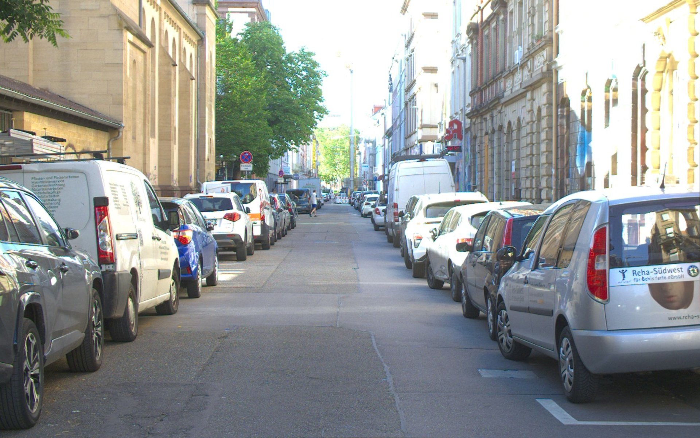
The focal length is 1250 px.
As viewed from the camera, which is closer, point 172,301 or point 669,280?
point 669,280

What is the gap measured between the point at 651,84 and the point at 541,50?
11.2 meters

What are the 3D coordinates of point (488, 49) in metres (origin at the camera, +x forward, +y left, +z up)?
(49.48, -5.59, 6.47)

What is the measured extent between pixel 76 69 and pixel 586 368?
98.5 ft

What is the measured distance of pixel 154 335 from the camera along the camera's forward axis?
14071 mm

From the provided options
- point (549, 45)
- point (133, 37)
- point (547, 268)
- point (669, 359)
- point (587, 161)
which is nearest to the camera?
point (669, 359)

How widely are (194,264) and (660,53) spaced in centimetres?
925

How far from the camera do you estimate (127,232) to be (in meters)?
12.7

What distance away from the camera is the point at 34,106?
26797 millimetres

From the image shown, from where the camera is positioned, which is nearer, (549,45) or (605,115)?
(605,115)

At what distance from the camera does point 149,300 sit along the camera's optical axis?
13730 millimetres

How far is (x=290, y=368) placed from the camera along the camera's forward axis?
37.6 ft

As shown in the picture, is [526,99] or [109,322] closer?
[109,322]

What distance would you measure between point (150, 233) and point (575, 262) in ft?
18.7

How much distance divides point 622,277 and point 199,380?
3.74 m

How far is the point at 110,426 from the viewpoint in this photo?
8490 millimetres

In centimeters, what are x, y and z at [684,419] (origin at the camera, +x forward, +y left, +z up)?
(922, -249, -150)

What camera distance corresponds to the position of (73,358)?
31.6ft

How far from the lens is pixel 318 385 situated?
34.1 feet

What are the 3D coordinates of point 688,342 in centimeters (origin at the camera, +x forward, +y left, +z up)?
(889, -242, -90)

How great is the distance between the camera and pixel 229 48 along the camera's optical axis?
216 feet

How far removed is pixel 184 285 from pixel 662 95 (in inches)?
392

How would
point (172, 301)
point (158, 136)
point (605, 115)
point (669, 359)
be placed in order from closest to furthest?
point (669, 359), point (172, 301), point (605, 115), point (158, 136)
